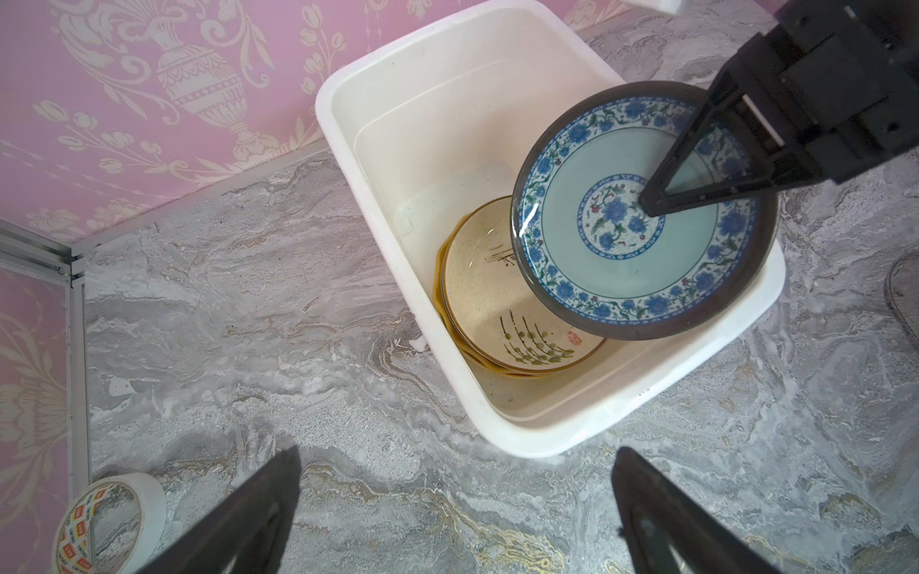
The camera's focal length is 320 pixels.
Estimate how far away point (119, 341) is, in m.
0.401
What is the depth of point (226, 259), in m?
0.433
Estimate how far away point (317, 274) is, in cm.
41.8
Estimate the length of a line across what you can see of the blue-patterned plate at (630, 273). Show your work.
True span ≈ 15.4 cm
Edges: (565, 113), (705, 319)
Apparent span = √((705 − 565)² + (319 − 113)²) = 249 px
